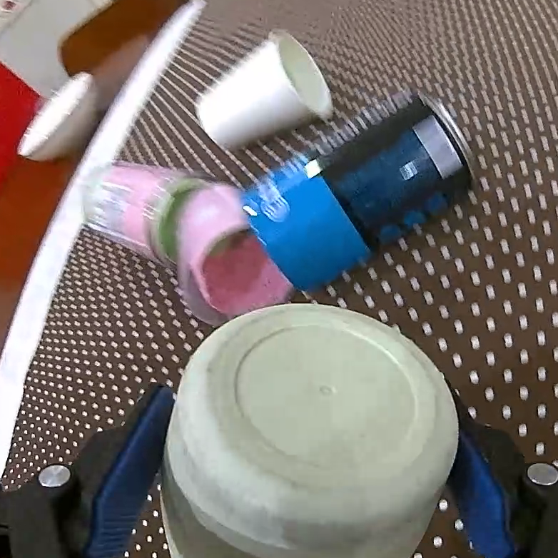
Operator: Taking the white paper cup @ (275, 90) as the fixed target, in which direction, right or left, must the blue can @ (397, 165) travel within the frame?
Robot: left
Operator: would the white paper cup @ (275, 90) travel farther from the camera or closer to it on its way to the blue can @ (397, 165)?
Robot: closer
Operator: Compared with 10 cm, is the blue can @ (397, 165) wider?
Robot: nope
